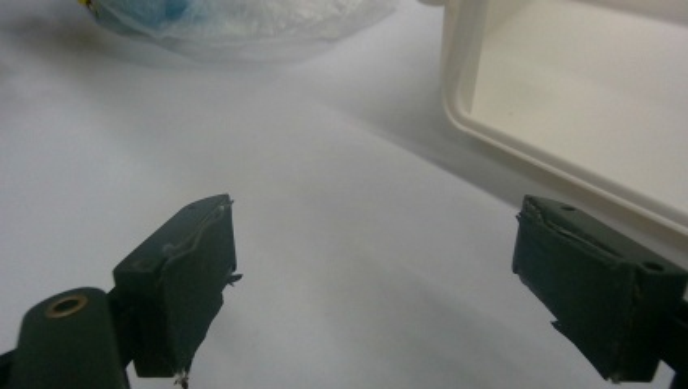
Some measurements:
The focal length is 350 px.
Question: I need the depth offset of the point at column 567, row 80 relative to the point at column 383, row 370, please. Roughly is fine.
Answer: Around 9cm.

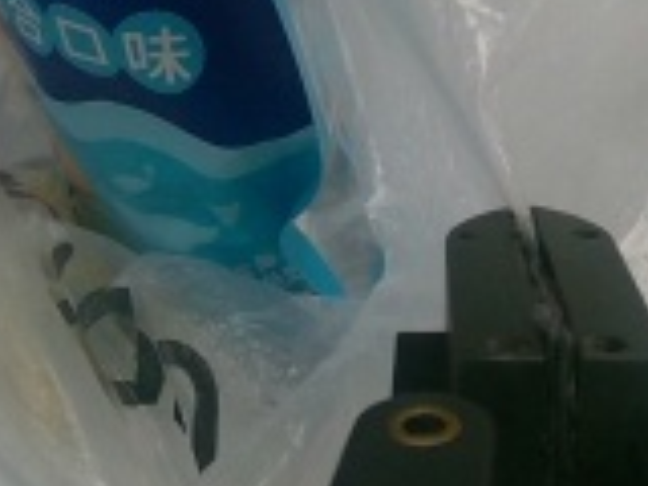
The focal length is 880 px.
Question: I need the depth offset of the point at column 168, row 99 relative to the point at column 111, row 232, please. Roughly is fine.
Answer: Around -4cm.

